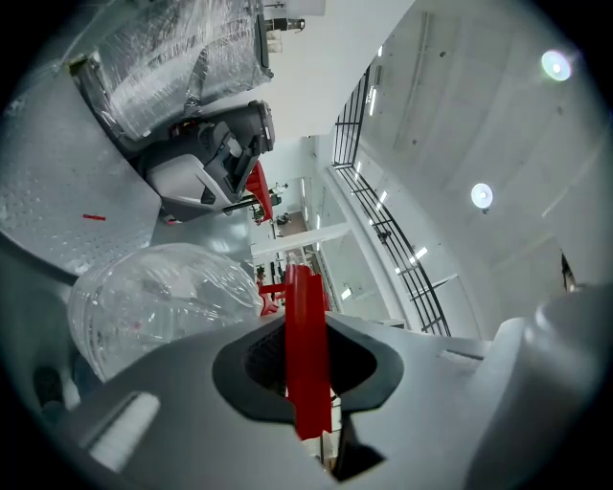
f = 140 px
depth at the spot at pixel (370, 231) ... 10.2 ft
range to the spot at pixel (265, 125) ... 3.8 ft
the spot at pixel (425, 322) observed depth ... 7.5 ft
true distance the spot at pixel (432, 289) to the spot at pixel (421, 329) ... 3.1 ft
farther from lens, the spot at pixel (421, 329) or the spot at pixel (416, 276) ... The spot at pixel (416, 276)
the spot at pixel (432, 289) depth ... 8.4 ft
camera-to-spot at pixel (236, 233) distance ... 8.4 ft
